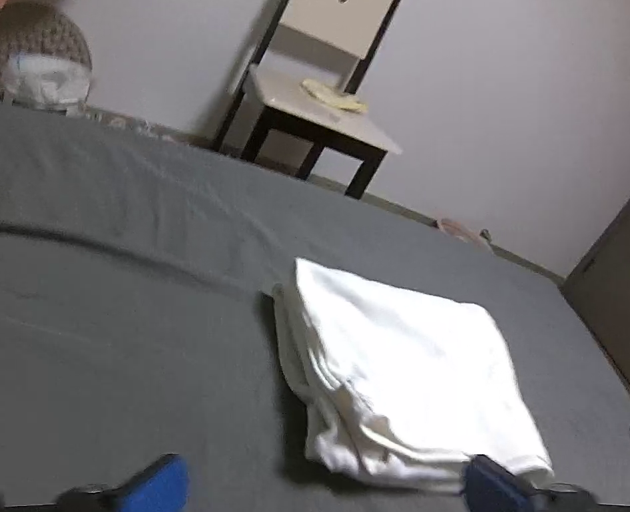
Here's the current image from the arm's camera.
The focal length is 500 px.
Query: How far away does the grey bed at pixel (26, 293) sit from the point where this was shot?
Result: 0.31 m
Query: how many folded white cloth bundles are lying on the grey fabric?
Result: there's just one.
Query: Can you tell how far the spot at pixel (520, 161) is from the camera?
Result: 2.20 m
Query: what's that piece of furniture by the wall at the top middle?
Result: it's a chair with a pale seat and dark legs.
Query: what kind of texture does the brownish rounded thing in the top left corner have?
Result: a bumpy, woven-looking texture
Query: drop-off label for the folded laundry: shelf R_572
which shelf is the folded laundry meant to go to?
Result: shelf R_572
